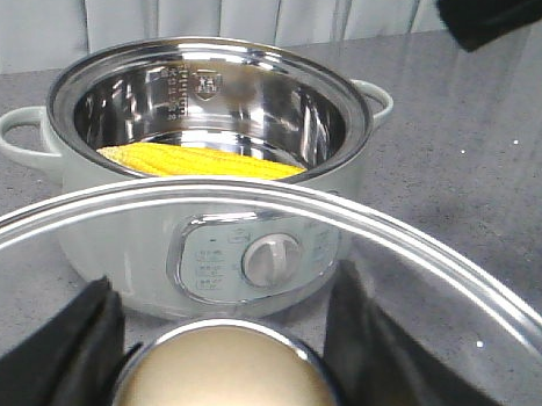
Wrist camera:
- Distance (the surface at 139,357, the surface at 515,304): 10 cm
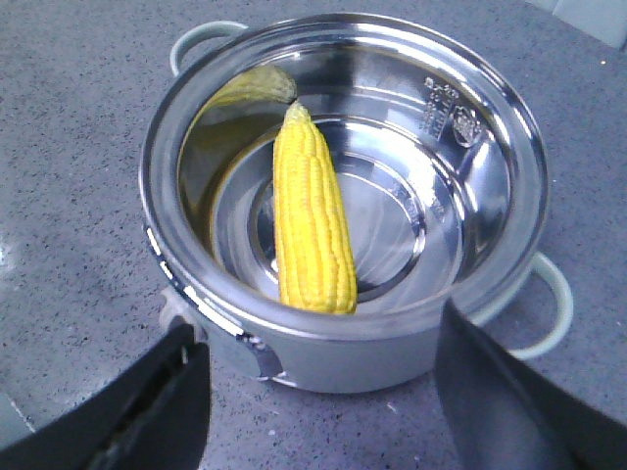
- Distance (the surface at 496,118, the surface at 103,205): 32 cm
